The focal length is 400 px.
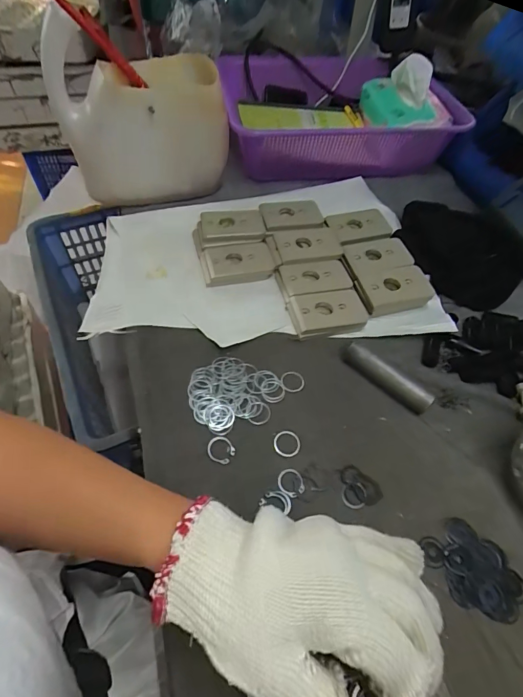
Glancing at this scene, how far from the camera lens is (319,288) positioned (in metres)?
0.449

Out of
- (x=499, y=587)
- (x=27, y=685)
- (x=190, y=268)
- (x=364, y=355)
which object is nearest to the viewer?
(x=27, y=685)

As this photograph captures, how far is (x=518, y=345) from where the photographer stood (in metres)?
0.430

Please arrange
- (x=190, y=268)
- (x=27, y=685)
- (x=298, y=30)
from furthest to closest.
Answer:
(x=298, y=30) > (x=190, y=268) > (x=27, y=685)

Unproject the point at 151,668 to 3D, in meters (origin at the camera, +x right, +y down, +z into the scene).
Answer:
(-0.085, 0.247, 0.308)

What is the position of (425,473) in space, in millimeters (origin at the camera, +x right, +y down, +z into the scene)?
(144, 110, 349)

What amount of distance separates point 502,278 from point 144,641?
1.765 feet

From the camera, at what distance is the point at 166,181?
0.647 metres

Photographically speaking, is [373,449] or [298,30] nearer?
[373,449]

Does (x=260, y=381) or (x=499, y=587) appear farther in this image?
(x=260, y=381)

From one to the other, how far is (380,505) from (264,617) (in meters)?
0.168

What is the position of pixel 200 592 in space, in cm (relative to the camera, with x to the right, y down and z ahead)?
(-3.1, 12.5, 20.3)

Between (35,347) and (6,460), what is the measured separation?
0.572 metres

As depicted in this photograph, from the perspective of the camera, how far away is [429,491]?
0.339 metres

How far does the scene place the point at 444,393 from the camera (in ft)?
1.297

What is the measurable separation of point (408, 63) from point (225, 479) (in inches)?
24.56

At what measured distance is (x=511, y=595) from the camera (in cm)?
29.5

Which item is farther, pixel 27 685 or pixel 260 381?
pixel 260 381

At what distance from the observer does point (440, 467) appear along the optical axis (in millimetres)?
354

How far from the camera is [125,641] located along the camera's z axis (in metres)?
0.319

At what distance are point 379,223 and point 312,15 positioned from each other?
1.742 feet

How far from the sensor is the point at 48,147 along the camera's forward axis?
1452 millimetres

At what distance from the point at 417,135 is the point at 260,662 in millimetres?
616
